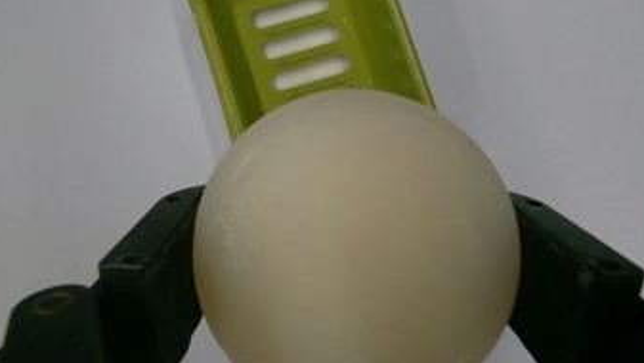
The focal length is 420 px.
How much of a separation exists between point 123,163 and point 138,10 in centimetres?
8.5

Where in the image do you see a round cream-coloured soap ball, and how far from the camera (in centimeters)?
[354,247], 7.2 centimeters

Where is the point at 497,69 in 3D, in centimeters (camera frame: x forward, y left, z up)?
(23.5, -9.8, 6.3)

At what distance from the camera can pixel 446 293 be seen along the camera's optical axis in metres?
0.07

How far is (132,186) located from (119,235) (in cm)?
2.6

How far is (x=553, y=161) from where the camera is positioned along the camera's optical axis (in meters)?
0.23

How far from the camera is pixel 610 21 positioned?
0.24 meters

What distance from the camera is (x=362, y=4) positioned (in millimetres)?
214

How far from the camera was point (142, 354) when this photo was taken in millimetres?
67

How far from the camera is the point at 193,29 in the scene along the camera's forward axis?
0.734 feet

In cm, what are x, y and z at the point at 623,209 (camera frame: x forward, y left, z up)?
(23.5, -16.6, -1.5)

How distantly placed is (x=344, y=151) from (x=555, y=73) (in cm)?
21.5

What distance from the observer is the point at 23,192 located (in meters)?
0.21

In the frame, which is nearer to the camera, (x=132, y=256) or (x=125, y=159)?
(x=132, y=256)

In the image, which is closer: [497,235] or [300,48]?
[497,235]

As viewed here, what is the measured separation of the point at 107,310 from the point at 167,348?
12 mm

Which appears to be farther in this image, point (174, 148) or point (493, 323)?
point (174, 148)

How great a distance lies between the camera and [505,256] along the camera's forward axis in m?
0.08

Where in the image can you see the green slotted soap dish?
[312,31]
